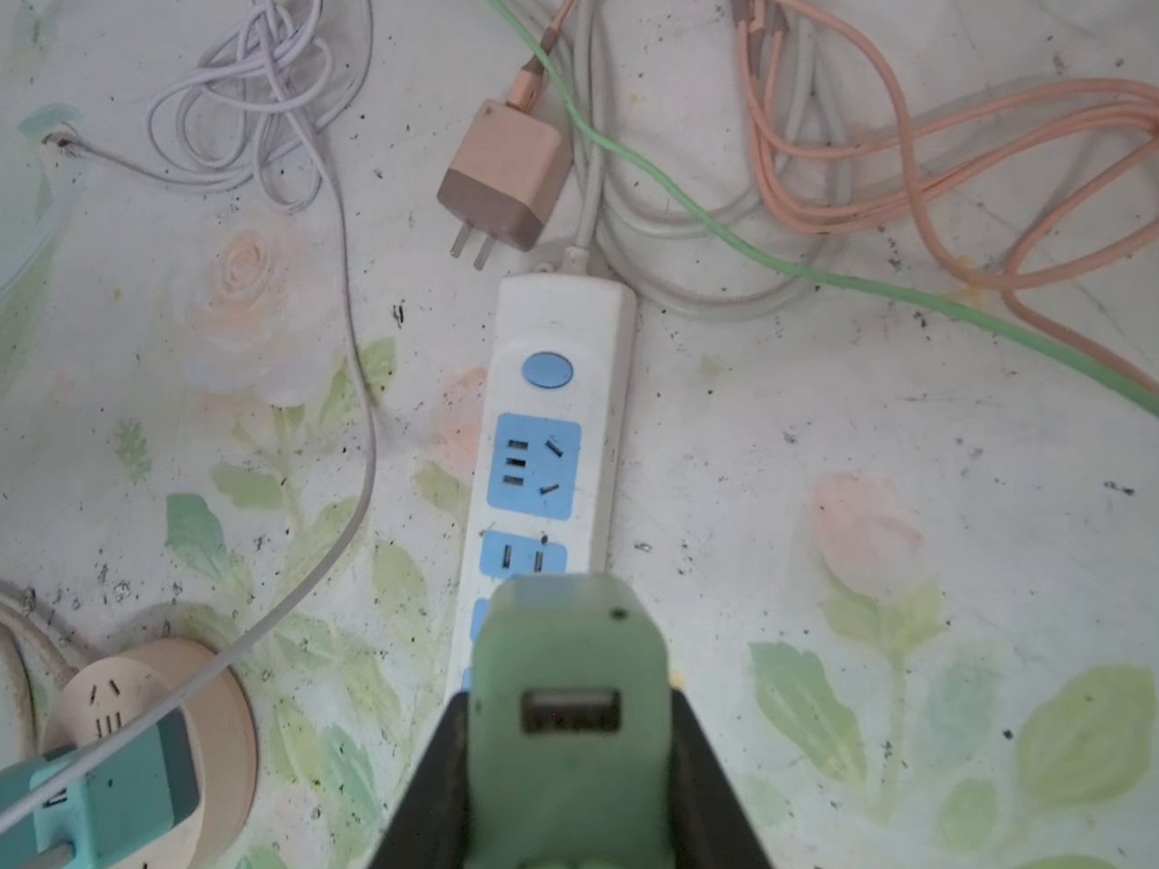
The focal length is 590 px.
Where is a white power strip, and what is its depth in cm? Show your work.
Position in the image: (564, 317)
Edges: (474, 479), (612, 498)
Size in the image = √((612 - 474)² + (498 - 479)²) = 139 px
Real size ≈ 5.3 cm
Distance = focal length · real size / size in the image = 590 · 5.3 / 139 = 22.5 cm
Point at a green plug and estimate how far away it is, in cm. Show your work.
Position in the image: (571, 701)
Edges: (468, 729), (672, 729)
Size in the image = 672 - 468 = 204 px
Real size ≈ 2.6 cm
Distance = focal length · real size / size in the image = 590 · 2.6 / 204 = 7.5 cm
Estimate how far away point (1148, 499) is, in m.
0.193
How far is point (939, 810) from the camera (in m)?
0.202
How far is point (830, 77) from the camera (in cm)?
23.4
